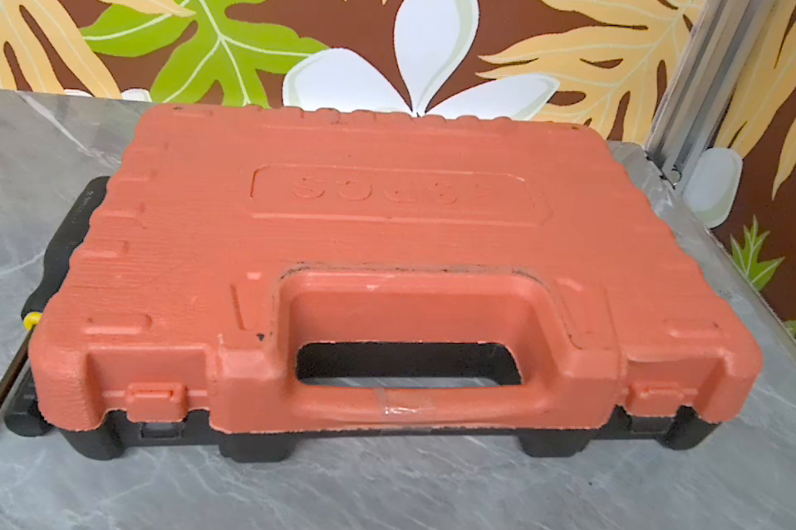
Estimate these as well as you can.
If you measured the orange tool case with a tape, what would you get along its longest side? Give it in millimetres. Tell me briefly. Around 257mm, longest side.
In this picture, how far from the camera is the orange tool case? Give it in millimetres. Tell me briefly. Close to 230mm.
